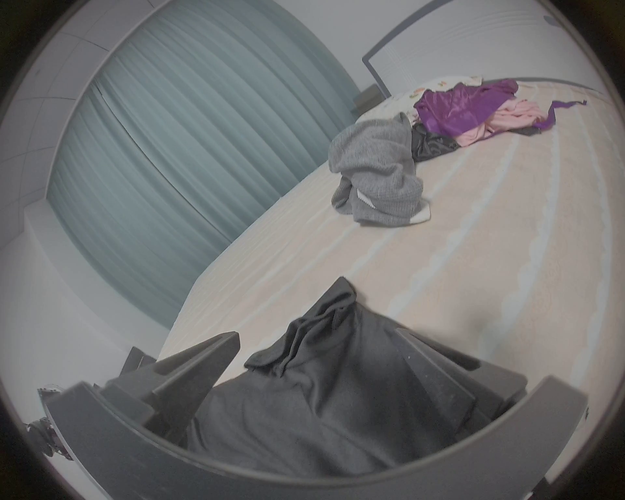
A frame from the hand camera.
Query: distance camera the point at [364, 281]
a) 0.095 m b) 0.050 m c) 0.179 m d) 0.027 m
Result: c) 0.179 m
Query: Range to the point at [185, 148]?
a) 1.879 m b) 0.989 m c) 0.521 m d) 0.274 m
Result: b) 0.989 m
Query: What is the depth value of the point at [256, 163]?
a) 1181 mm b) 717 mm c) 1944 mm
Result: a) 1181 mm
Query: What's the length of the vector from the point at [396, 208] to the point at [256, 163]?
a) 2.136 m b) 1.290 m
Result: b) 1.290 m
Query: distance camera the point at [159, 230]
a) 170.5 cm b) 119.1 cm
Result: b) 119.1 cm
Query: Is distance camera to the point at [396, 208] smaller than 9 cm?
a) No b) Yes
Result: a) No
